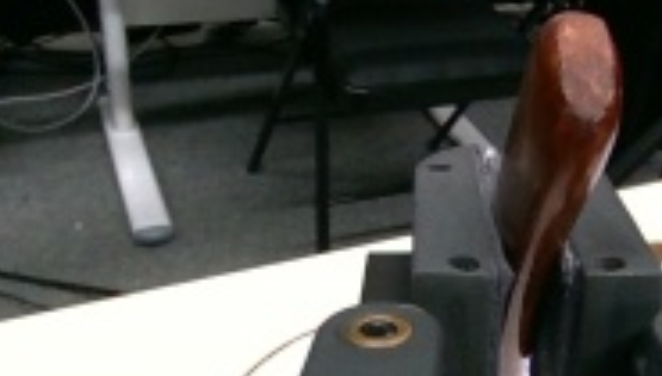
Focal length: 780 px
Give the depth of the spot at <152, 220> relative to the camera.
about 4.8 ft
Next, the distance between the spoon at <556, 145> and the spot at <209, 295>.
about 1.3 ft
Depth of the spot at <26, 180> from the viewer?
about 5.2 ft
Quick check: how far is the spot at <152, 220> from the spot at <252, 5>?
about 1.6 ft
The spoon at <556, 145> and the spot at <209, 295>: which is further from the camera?
the spot at <209, 295>
Distance of the spot at <373, 341> relative to the spot at <26, 180>?
about 5.3 ft
How far off is the spot at <255, 41> from whoever took this picture?
about 7.1 ft
Calculate the distance from the spot at <19, 98> to the spot at <255, 41>.
about 2.0 ft
